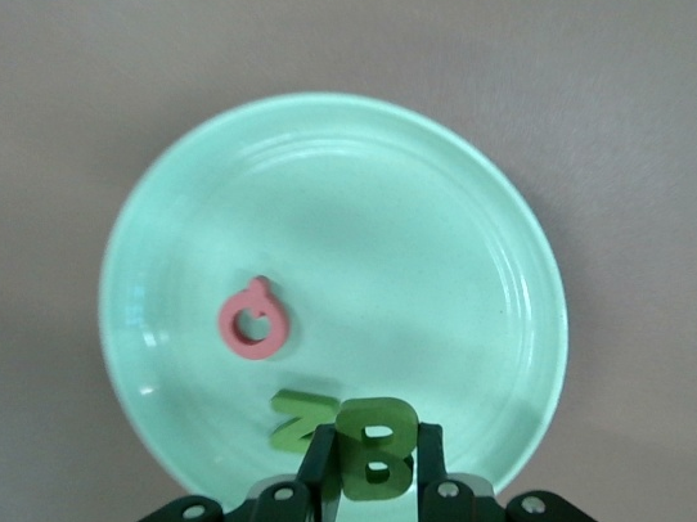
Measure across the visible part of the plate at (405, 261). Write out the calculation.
True size: about 19.4 cm
Opposite edges: (99, 312), (559, 281)
Size in pixels = sqrt((559 - 99)^2 + (312 - 281)^2) = 461 px
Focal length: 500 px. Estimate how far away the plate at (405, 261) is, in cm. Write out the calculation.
Distance = focal length * true size / size in pixels = 500 * 19.4 / 461 = 21.0 cm
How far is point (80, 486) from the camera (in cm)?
26.2
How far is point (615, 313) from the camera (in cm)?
21.7
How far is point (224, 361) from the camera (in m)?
0.24
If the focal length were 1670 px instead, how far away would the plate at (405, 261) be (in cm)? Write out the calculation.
Distance = focal length * true size / size in pixels = 1670 * 19.4 / 461 = 70.3 cm
